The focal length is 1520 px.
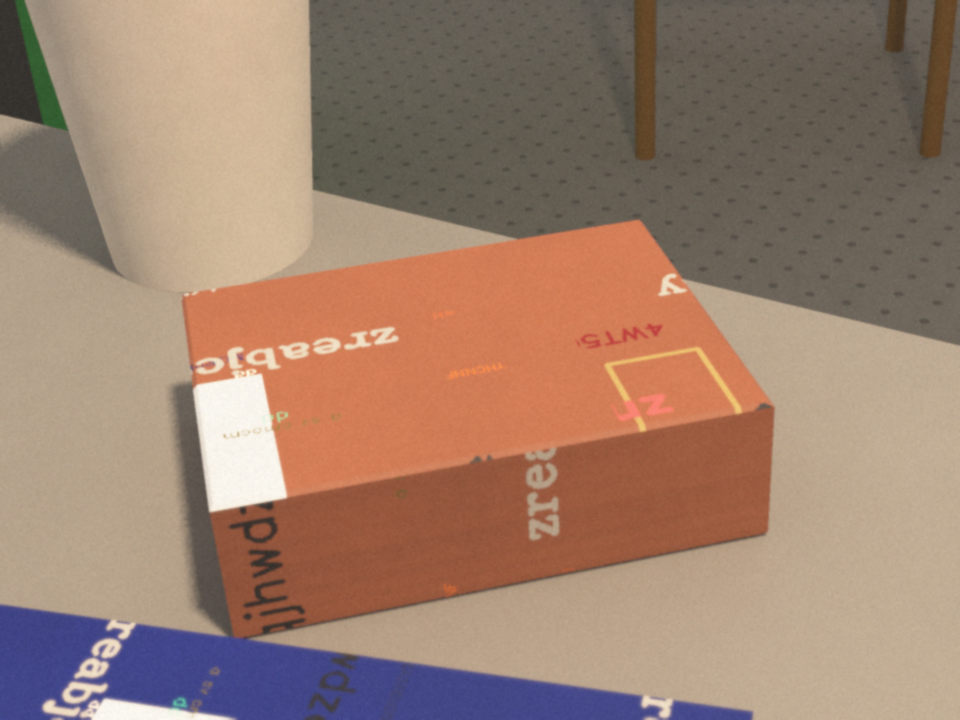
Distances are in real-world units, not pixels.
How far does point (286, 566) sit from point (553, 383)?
5.5cm

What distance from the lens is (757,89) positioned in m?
2.26

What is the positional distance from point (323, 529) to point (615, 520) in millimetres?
50

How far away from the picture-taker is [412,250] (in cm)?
36.6

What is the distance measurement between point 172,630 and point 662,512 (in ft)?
0.29

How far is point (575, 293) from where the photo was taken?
28.7 centimetres

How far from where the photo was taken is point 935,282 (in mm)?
1757

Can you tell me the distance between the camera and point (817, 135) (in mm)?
2113

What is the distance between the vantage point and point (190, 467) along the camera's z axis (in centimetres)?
29.6

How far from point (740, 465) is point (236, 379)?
0.292ft

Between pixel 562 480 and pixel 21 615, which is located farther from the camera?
pixel 562 480

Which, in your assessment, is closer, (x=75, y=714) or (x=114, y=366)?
(x=75, y=714)

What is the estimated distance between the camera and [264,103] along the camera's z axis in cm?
33.4

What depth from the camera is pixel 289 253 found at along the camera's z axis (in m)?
0.36

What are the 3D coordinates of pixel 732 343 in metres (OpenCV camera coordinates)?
(0.053, -0.003, 0.322)

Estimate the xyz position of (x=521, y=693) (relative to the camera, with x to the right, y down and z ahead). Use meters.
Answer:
(0.005, 0.043, 0.197)

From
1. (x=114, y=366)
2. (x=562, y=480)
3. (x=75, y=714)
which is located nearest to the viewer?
(x=75, y=714)

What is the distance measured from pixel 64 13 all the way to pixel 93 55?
1.0 centimetres

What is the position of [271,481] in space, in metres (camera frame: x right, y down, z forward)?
(-0.033, 0.019, 0.243)

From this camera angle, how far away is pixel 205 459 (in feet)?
0.82

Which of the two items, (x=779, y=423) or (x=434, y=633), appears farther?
(x=779, y=423)

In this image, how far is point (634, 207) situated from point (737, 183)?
0.15 metres

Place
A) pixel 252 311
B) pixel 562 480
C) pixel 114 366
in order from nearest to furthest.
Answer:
1. pixel 562 480
2. pixel 252 311
3. pixel 114 366
